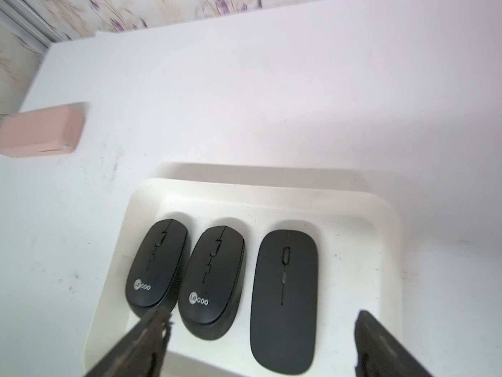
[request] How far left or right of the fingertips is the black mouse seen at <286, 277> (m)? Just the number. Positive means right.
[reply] 0.028
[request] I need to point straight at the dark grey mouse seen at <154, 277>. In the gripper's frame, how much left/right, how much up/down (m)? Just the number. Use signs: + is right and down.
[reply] -0.102, 0.100
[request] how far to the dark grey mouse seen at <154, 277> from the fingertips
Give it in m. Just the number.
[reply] 0.185
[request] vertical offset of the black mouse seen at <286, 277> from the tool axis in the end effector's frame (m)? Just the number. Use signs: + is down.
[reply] 0.079
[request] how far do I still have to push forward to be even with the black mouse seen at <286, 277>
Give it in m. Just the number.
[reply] 0.098
